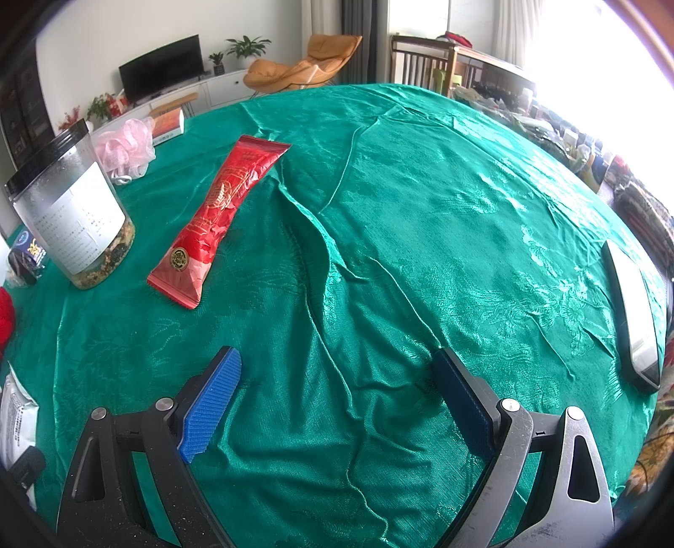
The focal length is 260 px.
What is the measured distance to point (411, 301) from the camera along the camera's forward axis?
12.0 cm

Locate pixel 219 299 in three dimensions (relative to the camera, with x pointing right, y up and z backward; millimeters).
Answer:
(-58, -10, -124)

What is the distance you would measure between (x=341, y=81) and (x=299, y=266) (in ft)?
7.90

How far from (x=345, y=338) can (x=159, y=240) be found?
14.5 centimetres

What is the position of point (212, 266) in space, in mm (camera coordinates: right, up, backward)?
(-69, 7, -137)

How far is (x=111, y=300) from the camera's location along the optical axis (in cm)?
12.3

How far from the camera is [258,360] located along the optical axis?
0.10 meters

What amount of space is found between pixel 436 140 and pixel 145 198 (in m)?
0.31

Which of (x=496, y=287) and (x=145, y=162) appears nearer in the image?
(x=496, y=287)

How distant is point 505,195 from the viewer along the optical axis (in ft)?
0.60

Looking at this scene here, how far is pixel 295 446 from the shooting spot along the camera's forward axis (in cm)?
8.2

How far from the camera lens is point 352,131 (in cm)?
24.8

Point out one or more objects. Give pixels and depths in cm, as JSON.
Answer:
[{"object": "red pouch", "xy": [215, 219], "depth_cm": 12.9}]

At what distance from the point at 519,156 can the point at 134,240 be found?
0.42m

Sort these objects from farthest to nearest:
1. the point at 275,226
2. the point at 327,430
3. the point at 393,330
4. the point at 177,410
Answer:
the point at 275,226 > the point at 393,330 > the point at 327,430 > the point at 177,410

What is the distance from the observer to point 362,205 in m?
0.17

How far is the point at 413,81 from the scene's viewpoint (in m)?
1.49

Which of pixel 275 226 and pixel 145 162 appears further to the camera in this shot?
pixel 145 162
